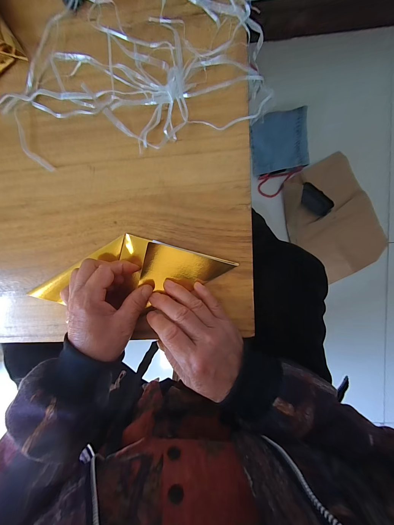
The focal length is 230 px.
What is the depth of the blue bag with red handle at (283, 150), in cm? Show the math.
Endpoints: (307, 107), (262, 184)
Real size ≈ 26.1 cm
Size in the image = √((307 − 262)² + (184 − 107)²) = 89 px
Distance = focal length × real size / size in the image = 230 × 26.1 / 89 = 67.4 cm
